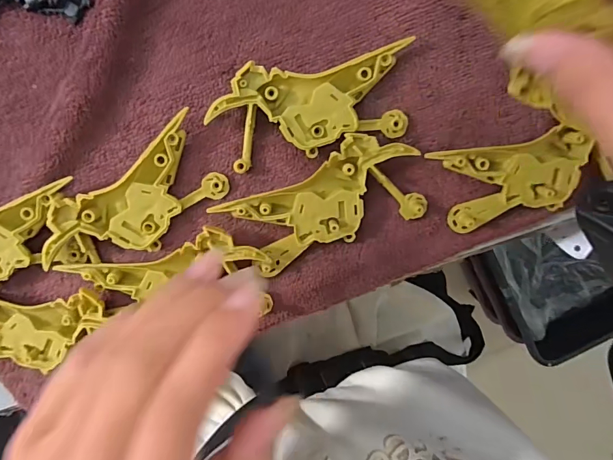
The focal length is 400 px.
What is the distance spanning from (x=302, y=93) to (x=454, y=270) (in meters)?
1.007

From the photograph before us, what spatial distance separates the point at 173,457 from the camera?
0.122 meters

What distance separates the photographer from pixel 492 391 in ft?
3.481

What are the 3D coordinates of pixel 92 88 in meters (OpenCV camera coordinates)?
(-0.108, -0.071, 0.189)

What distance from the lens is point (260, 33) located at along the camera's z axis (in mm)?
195

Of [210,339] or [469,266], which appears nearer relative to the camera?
[210,339]

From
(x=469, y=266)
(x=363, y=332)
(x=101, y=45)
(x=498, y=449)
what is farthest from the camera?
(x=469, y=266)

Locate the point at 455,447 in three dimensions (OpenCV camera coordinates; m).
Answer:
(0.081, 0.117, 0.237)

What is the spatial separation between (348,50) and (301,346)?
0.245 metres

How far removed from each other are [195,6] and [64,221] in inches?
5.16

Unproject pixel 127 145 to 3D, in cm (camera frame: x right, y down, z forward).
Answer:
(-9.6, -4.6, 20.6)

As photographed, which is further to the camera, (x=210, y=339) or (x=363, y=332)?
(x=363, y=332)

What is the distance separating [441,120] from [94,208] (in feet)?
0.622

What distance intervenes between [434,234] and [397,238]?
2.1 centimetres

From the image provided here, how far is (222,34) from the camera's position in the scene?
0.192m

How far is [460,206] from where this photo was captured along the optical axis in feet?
0.717

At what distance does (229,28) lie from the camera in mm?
192

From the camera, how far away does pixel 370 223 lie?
8.62 inches

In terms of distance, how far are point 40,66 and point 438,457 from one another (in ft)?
0.955

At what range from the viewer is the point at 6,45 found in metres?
0.190

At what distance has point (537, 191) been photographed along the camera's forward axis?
0.702 feet

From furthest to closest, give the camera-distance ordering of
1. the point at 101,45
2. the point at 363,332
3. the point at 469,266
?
the point at 469,266 > the point at 363,332 > the point at 101,45

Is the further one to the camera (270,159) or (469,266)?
(469,266)
